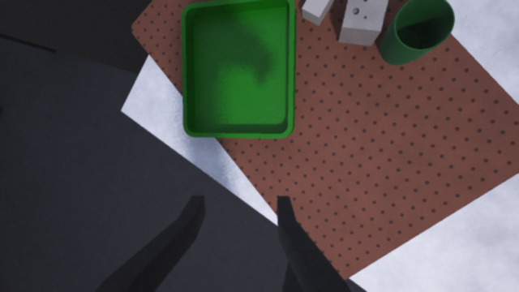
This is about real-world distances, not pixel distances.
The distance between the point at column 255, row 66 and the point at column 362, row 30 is 172 millimeters.
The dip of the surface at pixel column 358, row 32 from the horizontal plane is 89 deg.
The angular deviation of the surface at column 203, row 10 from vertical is 2 deg.
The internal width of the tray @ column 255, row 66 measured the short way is 176 millimeters.
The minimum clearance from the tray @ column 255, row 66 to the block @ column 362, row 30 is 68 millimeters.
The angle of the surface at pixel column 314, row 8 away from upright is 89 deg.
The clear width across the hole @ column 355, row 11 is 9 millimeters.
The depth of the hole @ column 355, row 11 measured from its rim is 8 millimeters.
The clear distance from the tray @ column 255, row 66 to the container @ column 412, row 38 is 126 millimeters.
